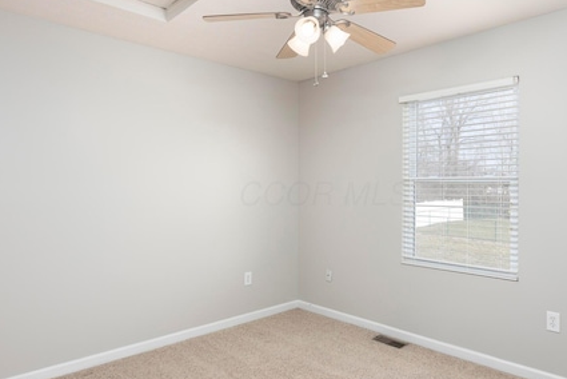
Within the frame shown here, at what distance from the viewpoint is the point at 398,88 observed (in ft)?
11.4

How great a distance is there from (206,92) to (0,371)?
2509 mm

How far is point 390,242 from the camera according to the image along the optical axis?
3.57 m

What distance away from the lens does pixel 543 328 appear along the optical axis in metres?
2.58

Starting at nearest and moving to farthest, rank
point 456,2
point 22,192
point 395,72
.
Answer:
1. point 456,2
2. point 22,192
3. point 395,72

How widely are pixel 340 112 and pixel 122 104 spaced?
192cm

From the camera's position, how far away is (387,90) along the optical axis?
141 inches

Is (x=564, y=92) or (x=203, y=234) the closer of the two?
(x=564, y=92)

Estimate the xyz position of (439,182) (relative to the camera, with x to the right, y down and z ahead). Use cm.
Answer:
(126, -6, 322)

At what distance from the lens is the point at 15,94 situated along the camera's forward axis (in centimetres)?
290

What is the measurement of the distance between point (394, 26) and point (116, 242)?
8.56 ft

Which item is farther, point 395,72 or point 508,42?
point 395,72

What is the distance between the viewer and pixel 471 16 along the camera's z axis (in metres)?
2.66

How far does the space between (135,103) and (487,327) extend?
3.17 meters

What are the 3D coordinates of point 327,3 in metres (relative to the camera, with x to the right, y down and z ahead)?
(0.21, -0.86, 1.92)

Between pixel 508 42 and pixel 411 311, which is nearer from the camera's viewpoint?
pixel 508 42

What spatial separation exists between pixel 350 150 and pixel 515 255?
1736 millimetres

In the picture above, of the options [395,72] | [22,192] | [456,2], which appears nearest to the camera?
[456,2]

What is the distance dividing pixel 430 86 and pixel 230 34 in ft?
5.26

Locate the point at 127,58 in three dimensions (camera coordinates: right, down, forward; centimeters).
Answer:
(-119, -102, 336)

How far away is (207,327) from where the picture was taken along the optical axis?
12.4 ft

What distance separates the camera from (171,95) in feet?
11.8

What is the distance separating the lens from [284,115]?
4.40 metres
